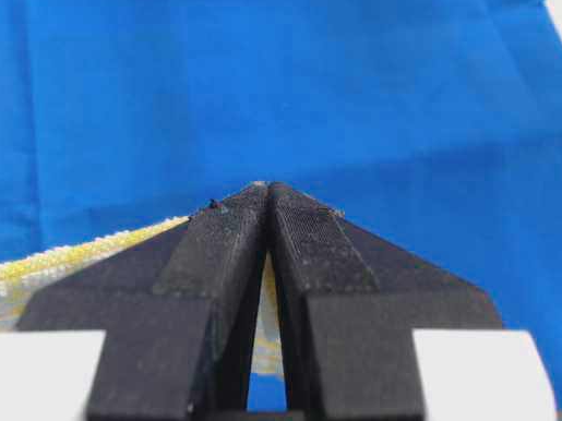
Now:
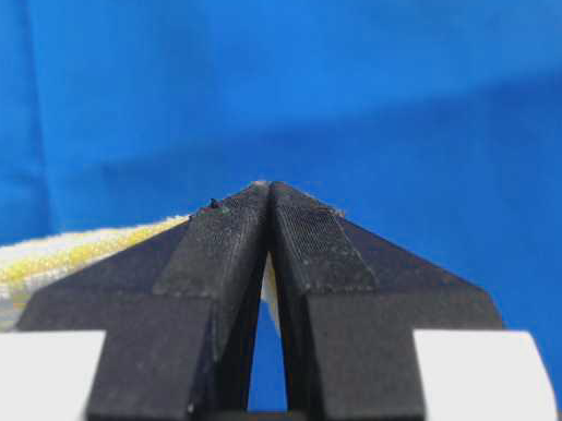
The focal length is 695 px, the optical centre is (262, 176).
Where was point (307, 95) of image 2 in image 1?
[269, 153]
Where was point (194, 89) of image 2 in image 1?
[171, 145]
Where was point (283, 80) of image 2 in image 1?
[248, 139]
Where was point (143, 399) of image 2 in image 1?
on the gripper
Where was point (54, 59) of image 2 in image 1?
[48, 114]
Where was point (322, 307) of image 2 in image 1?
on the gripper
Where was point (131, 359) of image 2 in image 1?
on the gripper
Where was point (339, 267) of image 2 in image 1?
on the gripper
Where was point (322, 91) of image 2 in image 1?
[282, 150]
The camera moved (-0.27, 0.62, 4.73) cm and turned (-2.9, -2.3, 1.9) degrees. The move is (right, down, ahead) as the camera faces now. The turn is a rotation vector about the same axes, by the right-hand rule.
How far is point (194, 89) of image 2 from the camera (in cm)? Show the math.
In image 1: (171, 145)
Lens distortion: small
Corrected for the turn = (171, 145) rotated by (2.9, 2.3, -1.9) degrees = (197, 112)
Disparity in y = 112 - 89 = 23 px
Pixels from centre = 112 - 176 = -64 px
Depth = (focal length * move down - pixels from centre * move ahead) / disparity = (695 * 0.62 - (-64) * 4.73) / 23 = (430.9 - (-302.72)) / 23 = 733.62 / 23 = 31.9 cm
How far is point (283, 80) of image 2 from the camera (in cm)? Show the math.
In image 1: (248, 139)
Lens distortion: small
Corrected for the turn = (248, 139) rotated by (2.9, 2.3, -1.9) degrees = (274, 104)
Disparity in y = 104 - 80 = 24 px
Pixels from centre = 104 - 176 = -72 px
Depth = (focal length * move down - pixels from centre * move ahead) / disparity = (695 * 0.62 - (-72) * 4.73) / 24 = (430.9 - (-340.56)) / 24 = 771.46 / 24 = 32.1 cm
